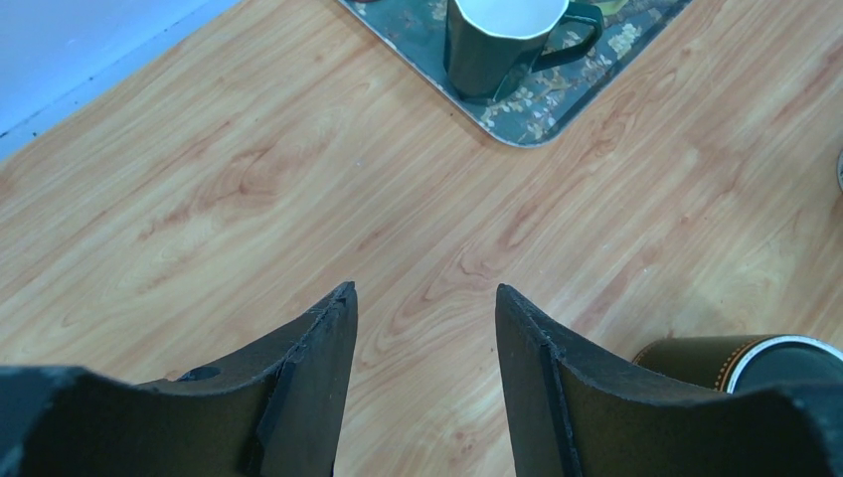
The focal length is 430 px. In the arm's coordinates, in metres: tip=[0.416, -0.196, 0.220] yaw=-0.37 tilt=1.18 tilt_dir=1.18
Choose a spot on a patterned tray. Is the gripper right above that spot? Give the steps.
Patterned tray: pixel (528, 118)
Going straight down, the gripper lands at: (416, 336)
Offset right in the picture ≈ 0.101 m
Offset up in the picture ≈ 0.198 m
Picture right, in the arm's axes = (cos(yaw), sin(yaw)) = (cos(-0.37), sin(-0.37)) = (0.932, -0.362)
Picture up, in the arm's axes = (-sin(yaw), cos(yaw)) = (0.362, 0.932)
Move = offset right × picture right + offset up × picture up = 0.101 × (0.932, -0.362) + 0.198 × (0.362, 0.932) = (0.166, 0.148) m
New position = tip + move = (0.416, -0.196) + (0.166, 0.148) = (0.582, -0.048) m
Length of the move = √(0.166² + 0.148²) = 0.222 m
Lined up (within 0.02 m)? 0.222 ≥ 0.02, so no
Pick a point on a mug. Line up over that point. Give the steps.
Mug: pixel (499, 30)
Going straight down, the gripper lands at: (416, 336)
Offset right in the picture ≈ 0.051 m
Offset up in the picture ≈ 0.192 m
Picture right, in the arm's axes = (cos(yaw), sin(yaw)) = (cos(-0.37), sin(-0.37)) = (0.932, -0.362)
Picture up, in the arm's axes = (-sin(yaw), cos(yaw)) = (0.362, 0.932)
Move = offset right × picture right + offset up × picture up = 0.051 × (0.932, -0.362) + 0.192 × (0.362, 0.932) = (0.117, 0.160) m
New position = tip + move = (0.416, -0.196) + (0.117, 0.160) = (0.533, -0.036) m
Length of the move = √(0.117² + 0.160²) = 0.198 m
Lined up to begin with (within 0.02 m)? 0.198 ≥ 0.02, so no
